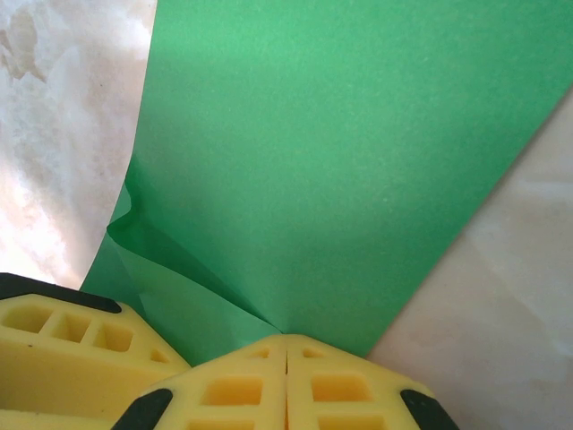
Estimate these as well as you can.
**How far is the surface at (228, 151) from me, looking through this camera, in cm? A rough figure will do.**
9 centimetres.

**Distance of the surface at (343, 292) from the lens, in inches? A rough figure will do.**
3 inches.

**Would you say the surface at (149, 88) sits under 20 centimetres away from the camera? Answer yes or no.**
Yes.

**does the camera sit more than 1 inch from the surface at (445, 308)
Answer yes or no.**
Yes.

